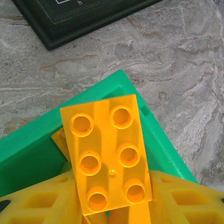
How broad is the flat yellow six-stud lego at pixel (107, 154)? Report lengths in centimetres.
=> About 3 cm, judging by the image.
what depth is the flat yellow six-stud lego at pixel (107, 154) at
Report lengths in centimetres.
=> Looks like 8 cm.
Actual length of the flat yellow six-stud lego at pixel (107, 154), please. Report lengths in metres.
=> It's about 0.05 m long.
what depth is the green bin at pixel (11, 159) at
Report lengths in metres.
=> That's 0.09 m.
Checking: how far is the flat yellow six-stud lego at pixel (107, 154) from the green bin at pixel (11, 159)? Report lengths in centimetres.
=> ~5 cm
